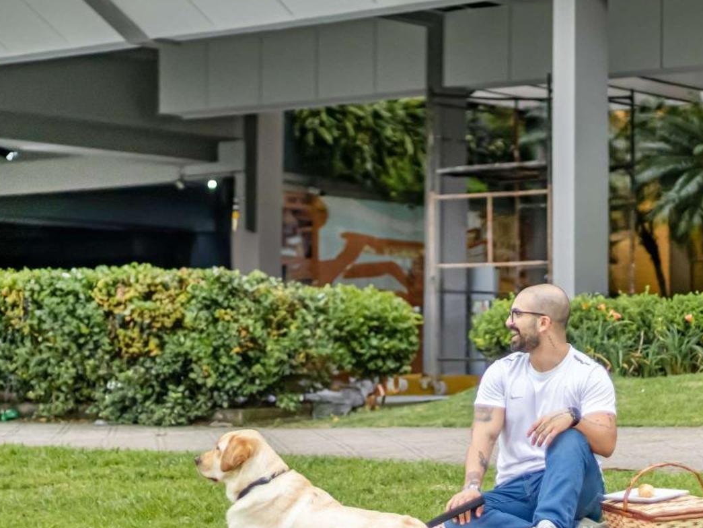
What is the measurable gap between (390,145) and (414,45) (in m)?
9.59

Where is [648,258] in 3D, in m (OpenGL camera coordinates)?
(6.18, 0.11, -33.23)

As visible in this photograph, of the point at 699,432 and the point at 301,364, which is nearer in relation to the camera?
the point at 699,432

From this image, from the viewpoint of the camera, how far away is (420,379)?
986 inches

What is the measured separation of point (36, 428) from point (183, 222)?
2389 cm

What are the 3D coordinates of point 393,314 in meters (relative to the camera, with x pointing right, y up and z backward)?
(0.45, -0.52, -16.88)

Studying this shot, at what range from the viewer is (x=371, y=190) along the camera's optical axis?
114 feet

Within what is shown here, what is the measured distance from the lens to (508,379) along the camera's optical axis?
7.44 metres

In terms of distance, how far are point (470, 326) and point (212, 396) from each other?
418 inches

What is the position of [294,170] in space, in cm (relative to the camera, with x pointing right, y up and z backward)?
(-116, 189, -3269)

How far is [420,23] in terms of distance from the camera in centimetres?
2499

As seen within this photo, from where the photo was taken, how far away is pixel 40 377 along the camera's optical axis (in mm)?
16561

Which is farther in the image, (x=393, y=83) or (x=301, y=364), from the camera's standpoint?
(x=393, y=83)

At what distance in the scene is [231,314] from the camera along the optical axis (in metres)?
15.6

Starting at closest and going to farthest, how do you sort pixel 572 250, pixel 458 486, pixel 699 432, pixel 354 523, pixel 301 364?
1. pixel 354 523
2. pixel 458 486
3. pixel 699 432
4. pixel 301 364
5. pixel 572 250

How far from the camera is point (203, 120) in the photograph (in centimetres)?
3098

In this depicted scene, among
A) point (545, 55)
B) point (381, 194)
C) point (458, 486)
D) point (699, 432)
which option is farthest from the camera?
point (381, 194)

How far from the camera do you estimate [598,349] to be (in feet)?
59.0

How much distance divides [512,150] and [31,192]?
1164 cm

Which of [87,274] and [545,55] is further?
[545,55]

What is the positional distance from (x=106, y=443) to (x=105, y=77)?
16419 millimetres

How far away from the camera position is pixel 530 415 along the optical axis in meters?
7.36

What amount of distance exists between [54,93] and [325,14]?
872cm
